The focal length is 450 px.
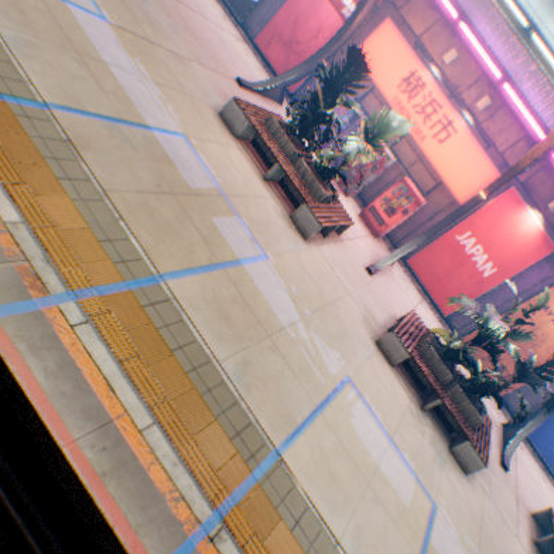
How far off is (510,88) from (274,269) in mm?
10420

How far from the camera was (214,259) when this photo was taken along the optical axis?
310 inches

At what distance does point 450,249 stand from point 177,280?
40.7 feet

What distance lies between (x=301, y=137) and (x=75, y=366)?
9.21 meters

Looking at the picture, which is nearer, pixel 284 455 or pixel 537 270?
pixel 284 455

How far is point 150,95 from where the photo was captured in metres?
9.86

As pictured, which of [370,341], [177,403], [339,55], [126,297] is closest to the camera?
[177,403]

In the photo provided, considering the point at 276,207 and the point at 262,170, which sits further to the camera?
the point at 262,170

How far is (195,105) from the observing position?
11370 mm

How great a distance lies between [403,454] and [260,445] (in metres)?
4.09

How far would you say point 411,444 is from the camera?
921cm

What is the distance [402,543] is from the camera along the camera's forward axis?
22.5 ft

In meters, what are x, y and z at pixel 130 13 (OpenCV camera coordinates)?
(-3.42, -6.13, 11.71)

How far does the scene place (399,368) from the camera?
11.2 meters

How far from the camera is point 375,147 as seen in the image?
11.6m

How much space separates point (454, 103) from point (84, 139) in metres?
13.1

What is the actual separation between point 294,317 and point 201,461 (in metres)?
4.10

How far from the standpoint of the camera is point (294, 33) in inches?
713

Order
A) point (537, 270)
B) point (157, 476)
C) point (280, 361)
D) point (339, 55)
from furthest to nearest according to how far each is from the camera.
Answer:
point (339, 55) > point (537, 270) > point (280, 361) > point (157, 476)

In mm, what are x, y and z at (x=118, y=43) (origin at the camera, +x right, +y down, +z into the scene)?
(-3261, -4758, 10186)

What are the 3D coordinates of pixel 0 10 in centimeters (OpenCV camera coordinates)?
(-422, -402, 770)

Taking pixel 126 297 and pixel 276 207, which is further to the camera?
pixel 276 207

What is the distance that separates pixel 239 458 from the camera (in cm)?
554
